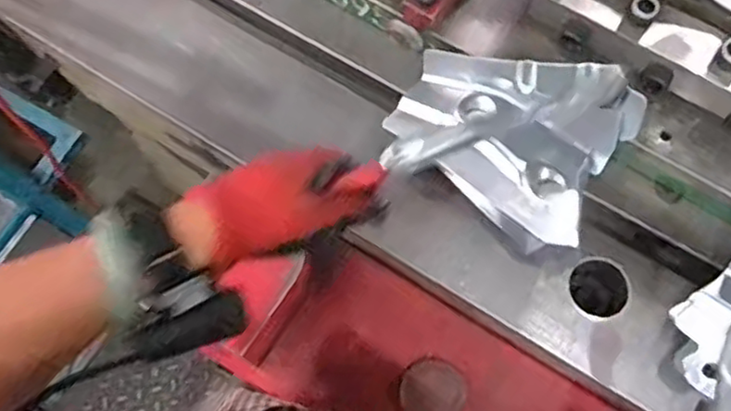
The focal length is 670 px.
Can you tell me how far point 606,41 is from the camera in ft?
1.860

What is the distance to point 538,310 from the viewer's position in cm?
57.1

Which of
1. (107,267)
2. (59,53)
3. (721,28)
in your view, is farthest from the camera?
(59,53)

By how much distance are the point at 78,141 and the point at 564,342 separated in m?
0.773

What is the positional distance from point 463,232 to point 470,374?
125 mm

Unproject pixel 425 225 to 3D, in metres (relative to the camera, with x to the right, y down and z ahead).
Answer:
(0.057, 0.018, 0.624)

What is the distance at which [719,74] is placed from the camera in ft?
1.739

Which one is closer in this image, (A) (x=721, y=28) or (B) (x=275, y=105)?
(A) (x=721, y=28)

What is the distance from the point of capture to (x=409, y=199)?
2.057 ft

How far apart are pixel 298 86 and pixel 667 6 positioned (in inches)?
13.76

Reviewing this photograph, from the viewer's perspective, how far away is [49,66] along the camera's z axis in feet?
2.417

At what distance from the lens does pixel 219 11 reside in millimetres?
659

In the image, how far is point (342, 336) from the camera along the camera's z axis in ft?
2.022

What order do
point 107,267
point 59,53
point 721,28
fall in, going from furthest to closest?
point 59,53, point 721,28, point 107,267

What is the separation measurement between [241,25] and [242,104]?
0.268ft

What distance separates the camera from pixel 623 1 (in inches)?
21.55

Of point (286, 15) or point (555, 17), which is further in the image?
point (286, 15)

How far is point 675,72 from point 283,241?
35.5 centimetres

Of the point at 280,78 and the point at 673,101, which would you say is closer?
the point at 673,101

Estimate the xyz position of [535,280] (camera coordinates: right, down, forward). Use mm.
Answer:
(147, 64, 572)

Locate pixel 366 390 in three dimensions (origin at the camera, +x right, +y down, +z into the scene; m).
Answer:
(0.002, 0.164, 0.609)

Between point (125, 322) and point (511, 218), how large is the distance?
291 mm

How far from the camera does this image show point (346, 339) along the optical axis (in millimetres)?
616
